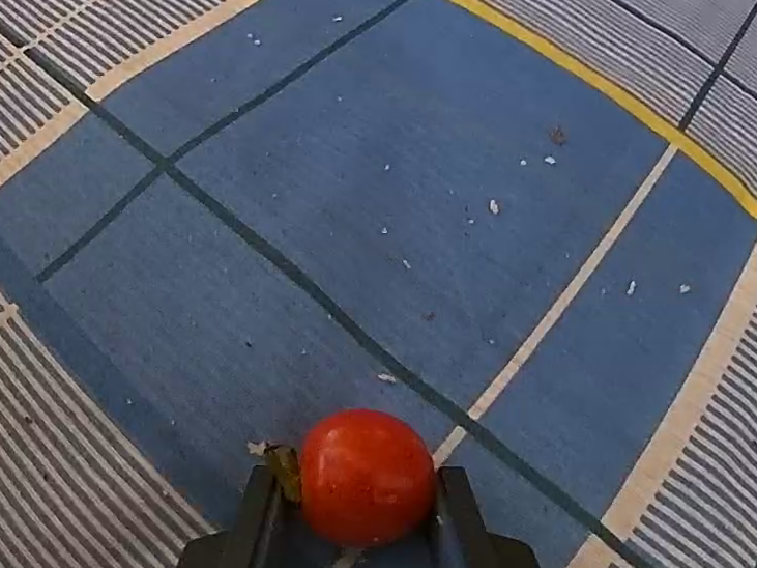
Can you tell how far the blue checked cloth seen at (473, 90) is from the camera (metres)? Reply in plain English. Maybe 0.172 meters.
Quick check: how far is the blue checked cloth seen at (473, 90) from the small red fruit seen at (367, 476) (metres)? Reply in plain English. Around 0.116 meters, point to point.
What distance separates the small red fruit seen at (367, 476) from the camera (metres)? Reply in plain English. Depth: 0.109 meters.
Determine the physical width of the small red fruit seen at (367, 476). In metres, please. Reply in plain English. My estimate is 0.024 meters.
